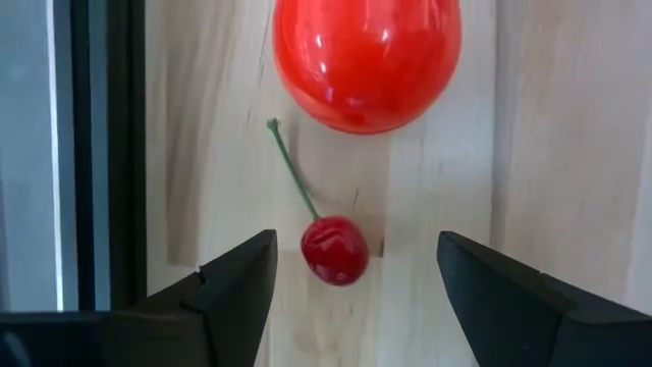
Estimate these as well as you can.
Input: How far do the arm's fingertips sit from the small cherry at (334,251)?
Output: 0.3 in
